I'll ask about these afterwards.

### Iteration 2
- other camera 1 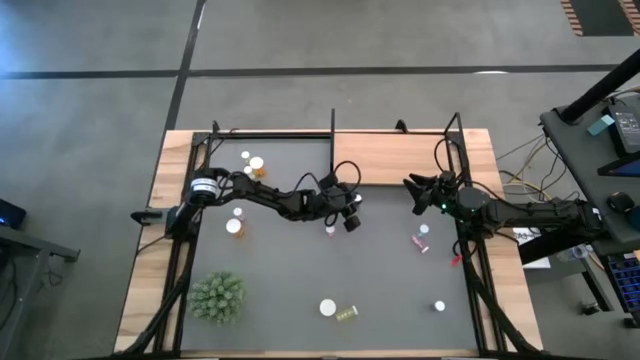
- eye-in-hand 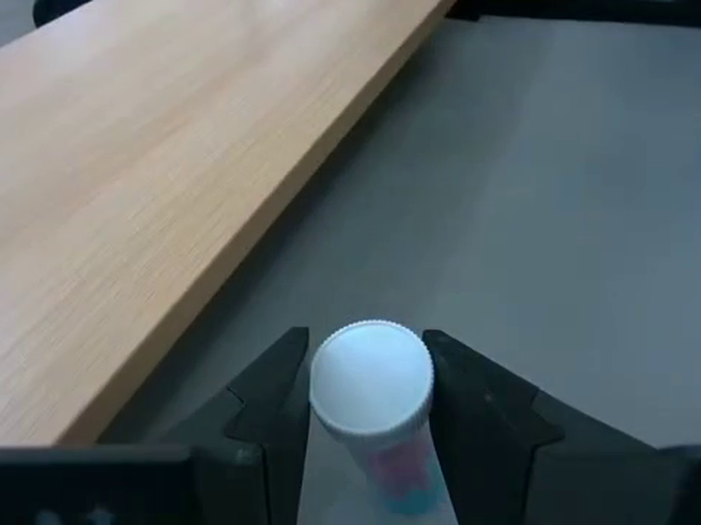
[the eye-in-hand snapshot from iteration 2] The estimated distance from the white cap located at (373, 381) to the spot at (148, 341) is 6.5 centimetres.
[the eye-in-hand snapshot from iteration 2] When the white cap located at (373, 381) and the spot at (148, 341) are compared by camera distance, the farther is the spot at (148, 341).

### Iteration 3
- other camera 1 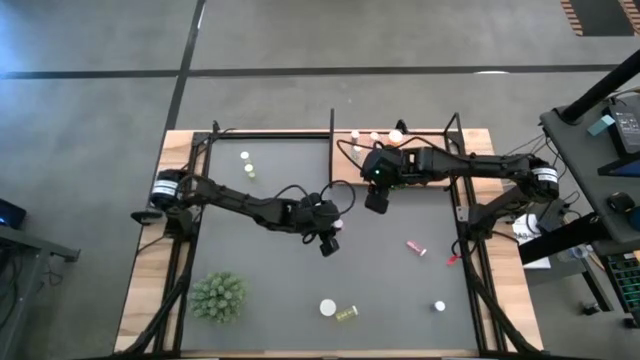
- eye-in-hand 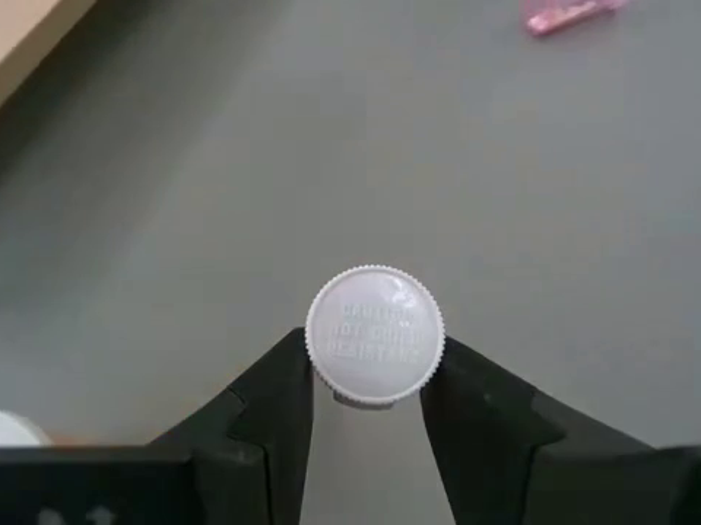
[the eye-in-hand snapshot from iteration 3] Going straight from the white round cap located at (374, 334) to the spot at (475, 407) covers 2.1 centimetres.
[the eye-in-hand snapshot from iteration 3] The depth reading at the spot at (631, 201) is 22.3 centimetres.

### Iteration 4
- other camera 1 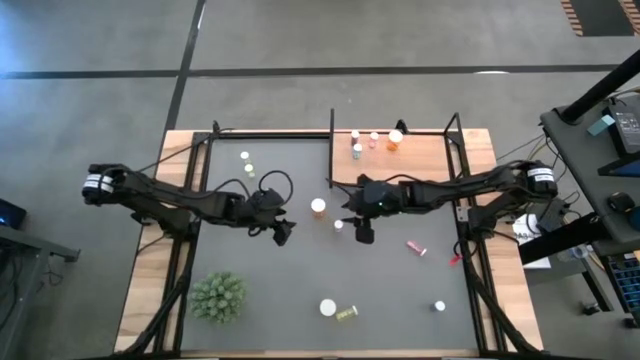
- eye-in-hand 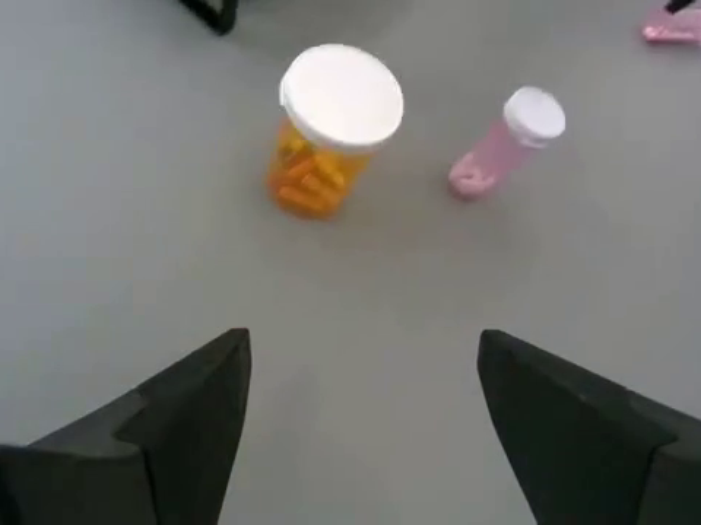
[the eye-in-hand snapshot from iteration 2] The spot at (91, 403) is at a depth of 11.0 centimetres.
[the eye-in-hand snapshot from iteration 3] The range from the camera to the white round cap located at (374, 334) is 8.6 centimetres.
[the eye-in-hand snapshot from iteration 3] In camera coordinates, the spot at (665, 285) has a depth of 20.7 centimetres.
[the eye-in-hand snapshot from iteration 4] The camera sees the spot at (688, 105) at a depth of 34.9 centimetres.
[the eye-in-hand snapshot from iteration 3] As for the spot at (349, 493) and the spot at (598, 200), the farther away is the spot at (598, 200).
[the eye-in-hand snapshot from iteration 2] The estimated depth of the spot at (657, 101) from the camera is 25.7 centimetres.
